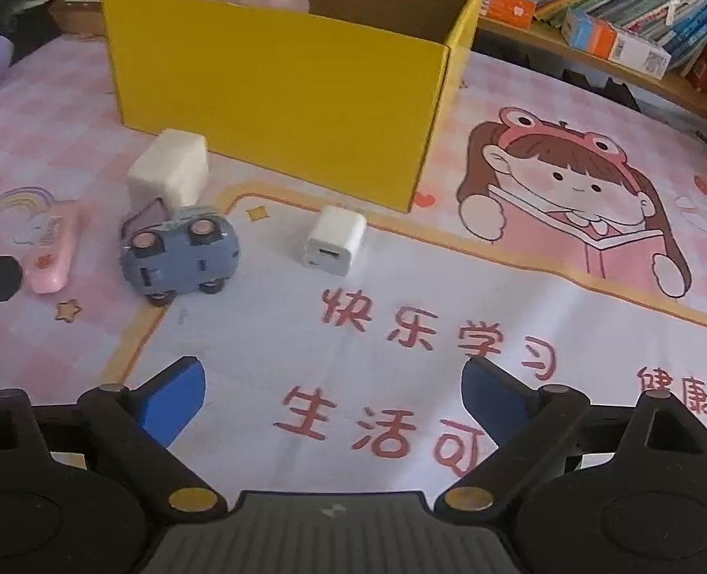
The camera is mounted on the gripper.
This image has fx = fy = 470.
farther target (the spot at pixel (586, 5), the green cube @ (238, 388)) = Green cube not visible
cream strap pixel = No cream strap in this image
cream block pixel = (170, 176)
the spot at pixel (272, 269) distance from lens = 26.3 cm
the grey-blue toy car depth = 22.0 cm
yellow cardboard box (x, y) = (283, 98)
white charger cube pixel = (335, 241)
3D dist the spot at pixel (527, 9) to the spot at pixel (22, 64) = 61.1 cm
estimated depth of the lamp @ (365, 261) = Not in frame
